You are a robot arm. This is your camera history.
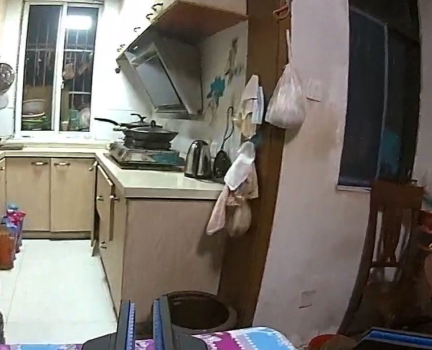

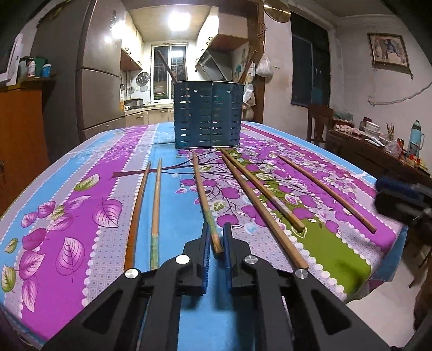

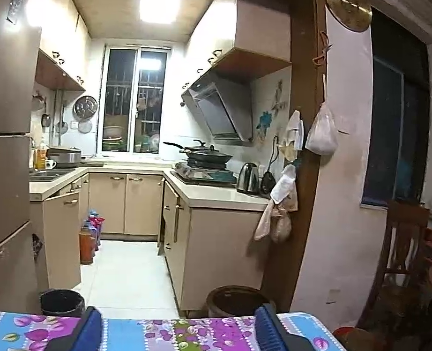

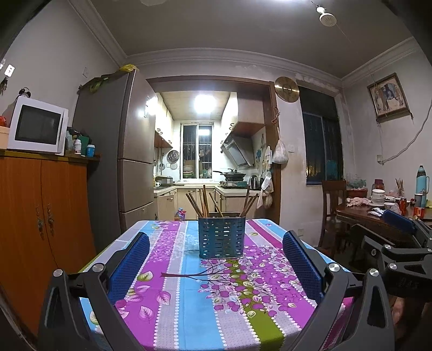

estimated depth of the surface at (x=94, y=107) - 0.94 meters
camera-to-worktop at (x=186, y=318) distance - 0.24 meters
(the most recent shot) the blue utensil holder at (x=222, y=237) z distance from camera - 0.49 meters
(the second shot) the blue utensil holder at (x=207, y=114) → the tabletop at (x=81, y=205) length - 0.27 meters
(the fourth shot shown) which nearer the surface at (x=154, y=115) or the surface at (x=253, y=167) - The surface at (x=154, y=115)
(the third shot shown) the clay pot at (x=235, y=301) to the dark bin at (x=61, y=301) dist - 1.01 meters
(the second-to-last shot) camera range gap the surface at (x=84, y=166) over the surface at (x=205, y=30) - 0.63 meters
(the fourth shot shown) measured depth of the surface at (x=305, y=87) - 1.82 meters
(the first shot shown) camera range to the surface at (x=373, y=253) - 1.80 meters
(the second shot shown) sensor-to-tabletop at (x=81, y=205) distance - 0.15 meters
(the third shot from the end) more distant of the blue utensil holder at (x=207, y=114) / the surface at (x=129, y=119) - The surface at (x=129, y=119)
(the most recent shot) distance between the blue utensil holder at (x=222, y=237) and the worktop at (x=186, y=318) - 0.28 meters
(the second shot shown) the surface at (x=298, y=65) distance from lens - 1.37 meters
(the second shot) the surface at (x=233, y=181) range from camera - 0.22 meters
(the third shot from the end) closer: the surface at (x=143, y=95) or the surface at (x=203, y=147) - The surface at (x=203, y=147)
